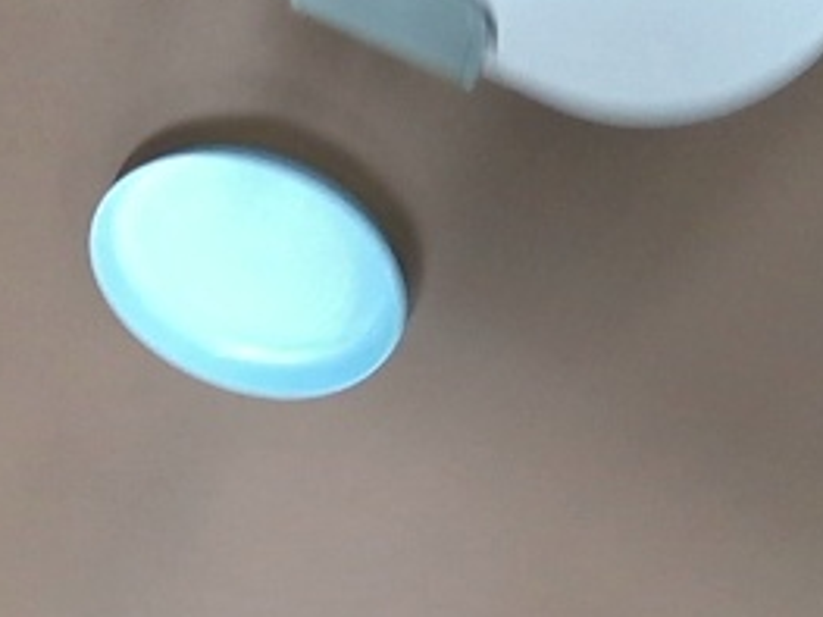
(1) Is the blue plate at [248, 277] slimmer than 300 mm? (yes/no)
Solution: yes
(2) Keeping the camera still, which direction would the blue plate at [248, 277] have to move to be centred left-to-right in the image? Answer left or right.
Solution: right
